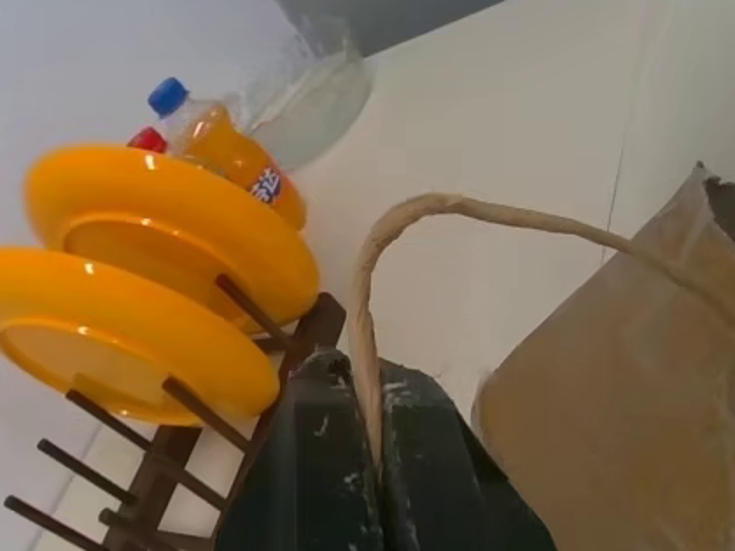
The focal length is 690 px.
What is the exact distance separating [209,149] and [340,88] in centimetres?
18.6

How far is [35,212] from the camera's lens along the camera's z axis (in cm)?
39.0

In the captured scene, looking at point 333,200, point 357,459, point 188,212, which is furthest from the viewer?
point 333,200

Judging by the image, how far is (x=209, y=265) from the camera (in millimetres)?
386

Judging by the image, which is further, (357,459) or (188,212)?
(188,212)

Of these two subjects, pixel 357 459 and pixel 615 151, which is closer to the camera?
pixel 357 459

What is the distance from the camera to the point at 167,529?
417mm

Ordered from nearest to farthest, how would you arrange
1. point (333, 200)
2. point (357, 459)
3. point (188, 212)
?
point (357, 459) < point (188, 212) < point (333, 200)

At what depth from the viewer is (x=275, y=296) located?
0.413 m

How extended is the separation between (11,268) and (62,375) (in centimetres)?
10.1

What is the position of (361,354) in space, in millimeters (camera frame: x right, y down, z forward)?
(-1, 10, 86)

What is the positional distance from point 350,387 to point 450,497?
0.020m

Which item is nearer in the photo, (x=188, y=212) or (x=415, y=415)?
(x=415, y=415)

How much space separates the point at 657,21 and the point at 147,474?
1.485ft

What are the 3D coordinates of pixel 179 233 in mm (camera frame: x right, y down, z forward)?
(-102, -23, 369)

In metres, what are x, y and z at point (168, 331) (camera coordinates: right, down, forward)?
(-0.096, 0.027, 0.325)

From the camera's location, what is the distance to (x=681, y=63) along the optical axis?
442 mm

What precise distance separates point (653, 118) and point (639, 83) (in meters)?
0.040

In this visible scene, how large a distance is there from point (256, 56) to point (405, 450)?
0.750 m

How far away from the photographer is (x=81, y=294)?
0.314 m

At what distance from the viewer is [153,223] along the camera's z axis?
14.41 inches

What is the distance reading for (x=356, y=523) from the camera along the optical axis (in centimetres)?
6.1

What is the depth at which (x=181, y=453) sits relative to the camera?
1.473ft
